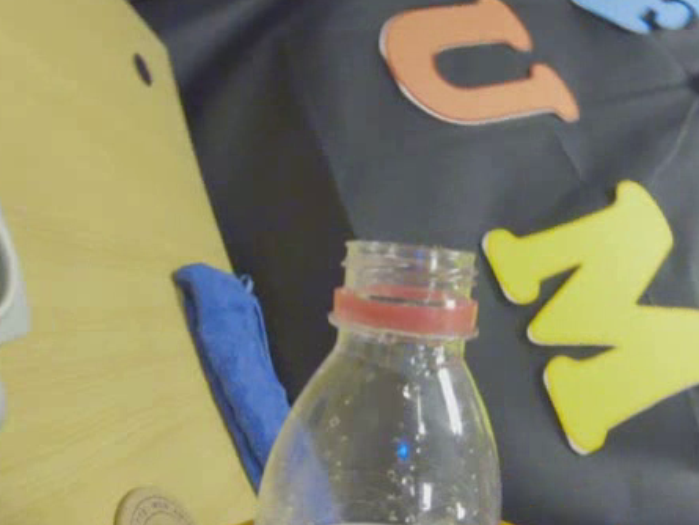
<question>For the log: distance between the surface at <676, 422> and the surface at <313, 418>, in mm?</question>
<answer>683</answer>
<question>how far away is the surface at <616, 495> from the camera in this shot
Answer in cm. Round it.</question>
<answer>54</answer>
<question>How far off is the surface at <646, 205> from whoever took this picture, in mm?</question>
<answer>681</answer>
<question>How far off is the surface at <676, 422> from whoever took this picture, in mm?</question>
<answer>566</answer>
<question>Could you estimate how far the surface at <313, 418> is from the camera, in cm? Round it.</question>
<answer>11</answer>
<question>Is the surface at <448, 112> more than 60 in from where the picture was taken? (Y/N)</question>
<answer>N</answer>
